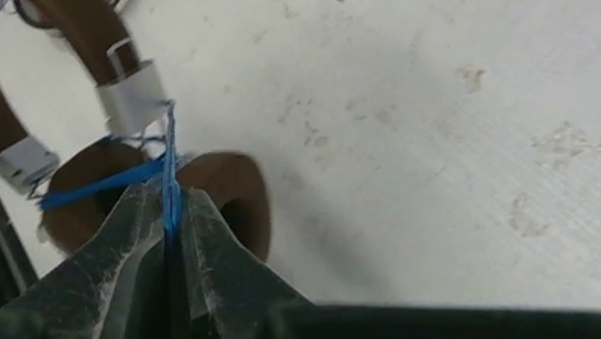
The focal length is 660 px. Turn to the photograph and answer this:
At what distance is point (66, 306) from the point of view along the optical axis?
7.6cm

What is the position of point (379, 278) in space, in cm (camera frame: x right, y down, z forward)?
(4.6, 6.6, 42.4)

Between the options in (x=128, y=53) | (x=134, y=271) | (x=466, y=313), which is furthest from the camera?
(x=128, y=53)

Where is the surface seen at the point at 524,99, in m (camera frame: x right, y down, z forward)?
(0.128, -0.042, 0.414)

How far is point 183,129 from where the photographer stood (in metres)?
0.537

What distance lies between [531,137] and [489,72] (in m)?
0.050

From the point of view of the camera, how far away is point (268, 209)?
34.4 cm

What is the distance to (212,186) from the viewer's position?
301 millimetres

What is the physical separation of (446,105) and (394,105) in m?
0.034

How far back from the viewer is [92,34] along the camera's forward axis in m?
0.280

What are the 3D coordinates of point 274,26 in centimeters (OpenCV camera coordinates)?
(-2.1, -11.3, 52.0)

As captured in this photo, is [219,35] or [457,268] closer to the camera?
[457,268]

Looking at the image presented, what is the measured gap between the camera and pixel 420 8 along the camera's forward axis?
0.462m

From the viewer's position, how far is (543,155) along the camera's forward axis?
40.0 cm

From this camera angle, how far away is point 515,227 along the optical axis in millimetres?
397

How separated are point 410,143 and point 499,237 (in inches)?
3.14

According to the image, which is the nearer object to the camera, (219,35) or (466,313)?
(466,313)

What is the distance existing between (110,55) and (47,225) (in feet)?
0.373

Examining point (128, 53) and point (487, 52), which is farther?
point (487, 52)

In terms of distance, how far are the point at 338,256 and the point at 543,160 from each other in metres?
0.134

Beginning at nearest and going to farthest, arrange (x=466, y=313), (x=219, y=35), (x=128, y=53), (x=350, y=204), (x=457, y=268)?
(x=466, y=313), (x=128, y=53), (x=457, y=268), (x=350, y=204), (x=219, y=35)

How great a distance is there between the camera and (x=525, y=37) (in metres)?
0.423

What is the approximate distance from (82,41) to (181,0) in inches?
12.51
